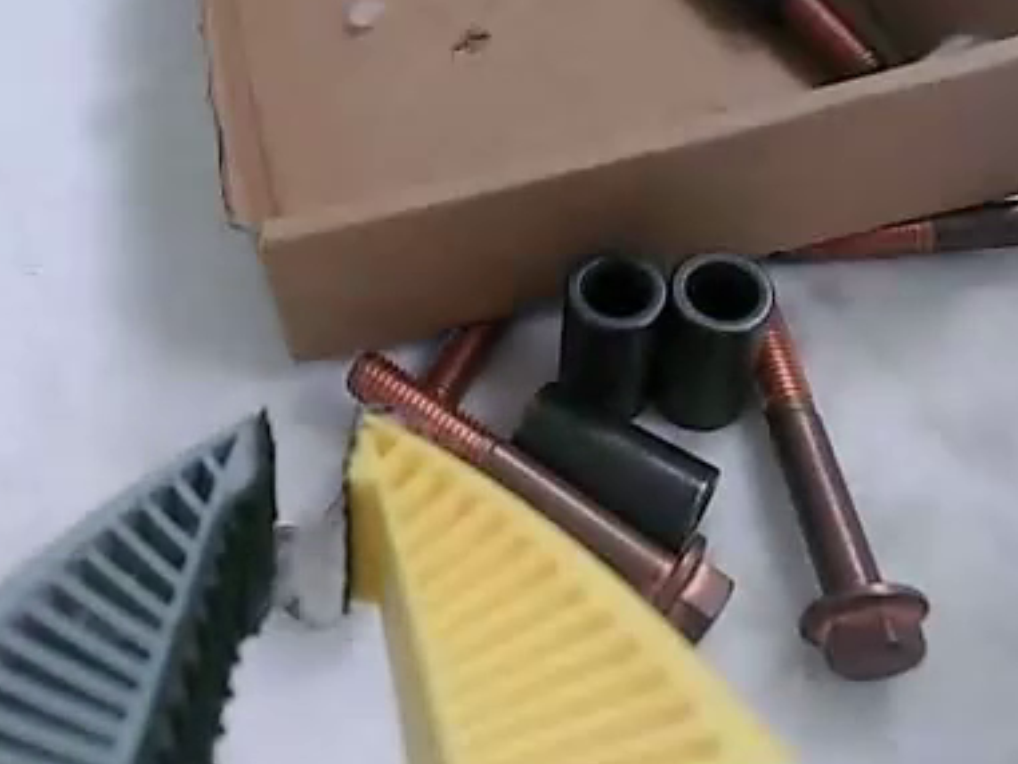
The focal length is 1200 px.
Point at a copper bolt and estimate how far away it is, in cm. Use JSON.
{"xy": [682, 583], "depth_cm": 22.6}
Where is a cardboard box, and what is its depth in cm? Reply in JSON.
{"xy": [551, 97], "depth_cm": 31.6}
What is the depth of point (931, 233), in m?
0.28
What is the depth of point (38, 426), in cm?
26.1
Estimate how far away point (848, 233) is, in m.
0.28
